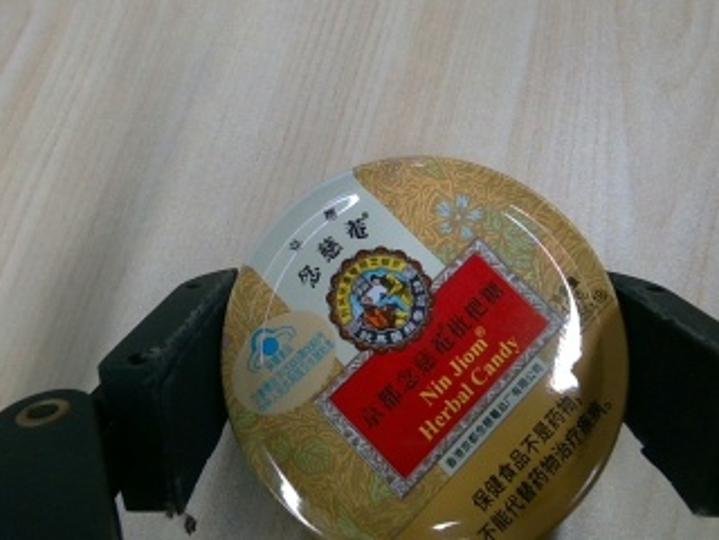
Tell me the distance from the viewpoint to pixel column 28, row 46. I need it in m. Round it. Number only.
0.12
Tell me the distance from the viewpoint to the round gold metal candy tin at column 425, row 356. I need it in m. Round it. Number only.
0.08
Tell me the distance from the viewpoint to pixel column 131, row 437. I need it in m. Round it. Number only.
0.07
Tell me the distance from the viewpoint to pixel column 308, row 73. I need it in m. Round it. Number only.
0.12
Tell me the distance from the viewpoint to pixel column 488, row 178. I need it in m. Round it. Number only.
0.08
Tell me the distance from the viewpoint to pixel column 52, row 309. I need it in m. Round it. Number only.
0.11
